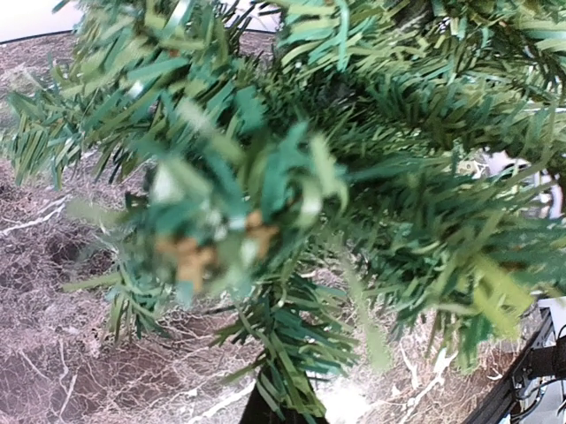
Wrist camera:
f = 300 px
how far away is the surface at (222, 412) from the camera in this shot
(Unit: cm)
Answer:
Maybe 23.5 cm.
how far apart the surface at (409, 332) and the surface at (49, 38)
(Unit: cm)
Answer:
Estimated: 64.9 cm.
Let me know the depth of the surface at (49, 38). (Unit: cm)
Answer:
It's roughly 30.5 cm from the lens.
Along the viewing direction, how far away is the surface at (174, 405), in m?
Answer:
About 0.222 m from the camera.
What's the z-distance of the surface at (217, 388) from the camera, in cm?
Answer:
Roughly 24.3 cm from the viewpoint.
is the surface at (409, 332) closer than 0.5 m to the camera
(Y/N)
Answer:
Y
